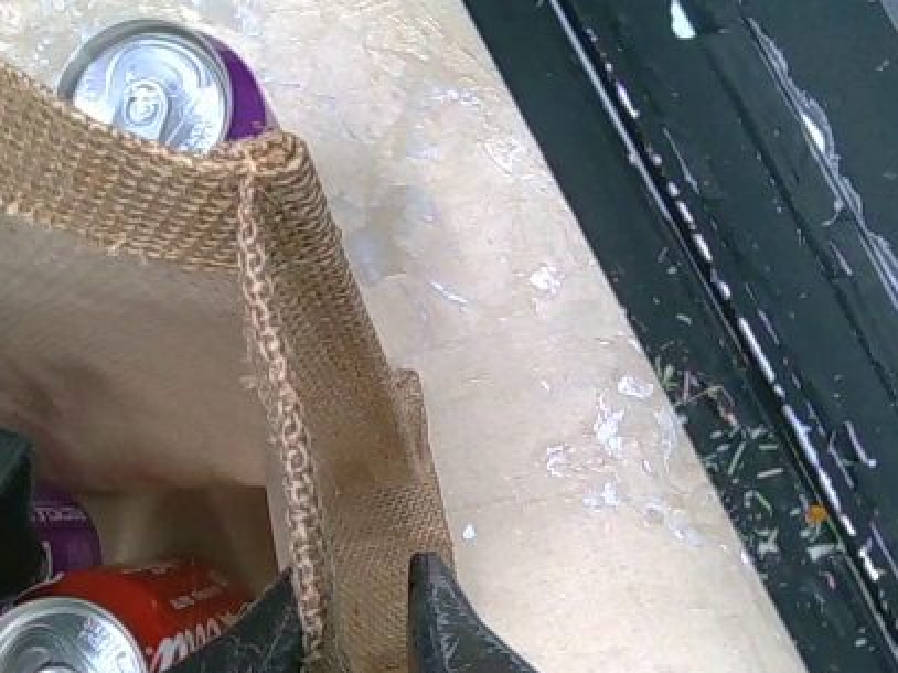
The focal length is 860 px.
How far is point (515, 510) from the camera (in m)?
0.351
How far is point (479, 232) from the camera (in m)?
0.360
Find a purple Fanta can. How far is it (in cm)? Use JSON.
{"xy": [157, 80], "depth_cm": 25.4}
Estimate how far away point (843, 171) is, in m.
0.348
